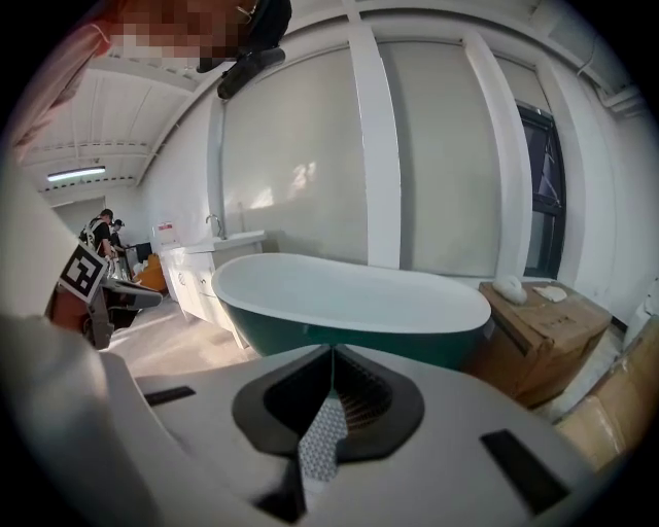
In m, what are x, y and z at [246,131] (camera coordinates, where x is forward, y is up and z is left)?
(1.147, 1.358, 0.850)

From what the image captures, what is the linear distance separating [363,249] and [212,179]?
5.725 feet

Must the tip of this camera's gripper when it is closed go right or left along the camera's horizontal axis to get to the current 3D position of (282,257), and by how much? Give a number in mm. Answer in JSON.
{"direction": "left", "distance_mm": 341}

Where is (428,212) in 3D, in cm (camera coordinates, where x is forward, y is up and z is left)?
(94.4, 38.0, -66.0)

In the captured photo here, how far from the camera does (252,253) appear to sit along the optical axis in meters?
1.148

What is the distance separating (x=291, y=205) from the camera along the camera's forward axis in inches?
48.73

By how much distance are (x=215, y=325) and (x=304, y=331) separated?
4.682ft

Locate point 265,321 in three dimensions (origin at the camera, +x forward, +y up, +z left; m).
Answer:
(0.450, -0.166, 0.207)

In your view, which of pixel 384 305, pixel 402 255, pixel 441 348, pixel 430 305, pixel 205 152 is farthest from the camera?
pixel 205 152

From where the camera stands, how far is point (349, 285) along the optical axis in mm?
996

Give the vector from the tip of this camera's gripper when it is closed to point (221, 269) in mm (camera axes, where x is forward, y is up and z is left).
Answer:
(580, 47, 541)

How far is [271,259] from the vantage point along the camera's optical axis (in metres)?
1.025

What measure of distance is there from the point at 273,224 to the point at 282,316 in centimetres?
111.9

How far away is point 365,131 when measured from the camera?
809 mm

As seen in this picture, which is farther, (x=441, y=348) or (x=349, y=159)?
(x=349, y=159)

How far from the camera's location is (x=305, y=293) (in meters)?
1.018

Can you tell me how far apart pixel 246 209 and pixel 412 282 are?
5.129 feet

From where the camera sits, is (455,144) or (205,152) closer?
(455,144)

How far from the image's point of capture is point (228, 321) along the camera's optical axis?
981mm

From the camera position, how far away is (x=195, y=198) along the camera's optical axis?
1396mm

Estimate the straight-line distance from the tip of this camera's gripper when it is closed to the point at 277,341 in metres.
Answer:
0.453

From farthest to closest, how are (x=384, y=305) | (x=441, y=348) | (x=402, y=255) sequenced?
(x=402, y=255) > (x=384, y=305) > (x=441, y=348)

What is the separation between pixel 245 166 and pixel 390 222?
4.723ft

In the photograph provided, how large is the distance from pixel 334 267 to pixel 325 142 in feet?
3.135

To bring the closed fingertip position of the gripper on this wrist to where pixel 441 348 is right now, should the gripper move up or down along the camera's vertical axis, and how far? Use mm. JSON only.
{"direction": "down", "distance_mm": 197}

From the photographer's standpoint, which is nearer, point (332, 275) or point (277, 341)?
point (277, 341)

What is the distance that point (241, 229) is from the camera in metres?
1.466
